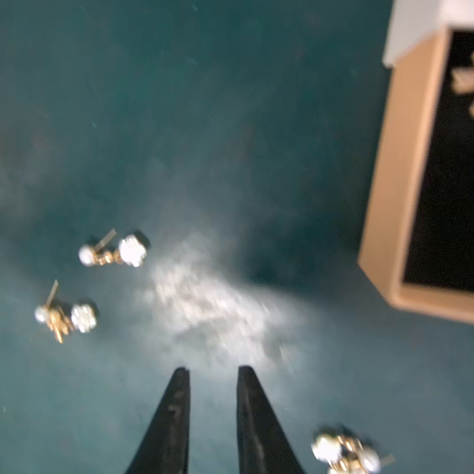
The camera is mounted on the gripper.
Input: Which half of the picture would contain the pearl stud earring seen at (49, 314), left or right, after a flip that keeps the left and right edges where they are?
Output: left
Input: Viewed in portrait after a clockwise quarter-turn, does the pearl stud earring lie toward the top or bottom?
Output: top
